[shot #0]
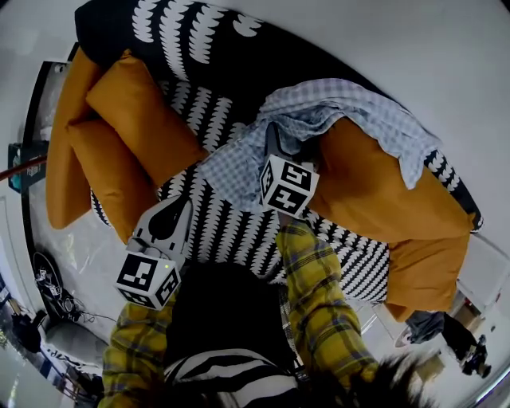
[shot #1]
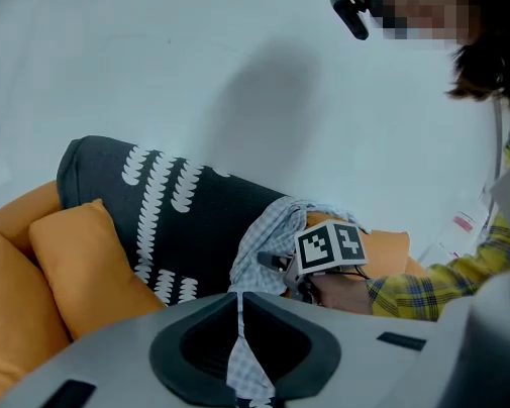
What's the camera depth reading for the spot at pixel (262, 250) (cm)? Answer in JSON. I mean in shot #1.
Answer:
{"answer_cm": 31.6}
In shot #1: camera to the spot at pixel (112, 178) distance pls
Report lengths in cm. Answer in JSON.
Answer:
{"answer_cm": 25.6}
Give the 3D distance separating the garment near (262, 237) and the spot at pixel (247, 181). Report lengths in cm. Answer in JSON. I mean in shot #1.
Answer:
{"answer_cm": 14.0}
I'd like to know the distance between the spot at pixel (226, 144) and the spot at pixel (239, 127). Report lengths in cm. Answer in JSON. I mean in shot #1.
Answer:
{"answer_cm": 4.8}
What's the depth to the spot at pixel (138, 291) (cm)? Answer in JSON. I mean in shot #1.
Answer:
{"answer_cm": 19.6}
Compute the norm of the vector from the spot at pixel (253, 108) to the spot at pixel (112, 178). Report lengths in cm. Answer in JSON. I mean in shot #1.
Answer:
{"answer_cm": 35.1}
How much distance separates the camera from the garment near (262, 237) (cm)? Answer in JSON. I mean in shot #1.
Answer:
{"answer_cm": 32.5}
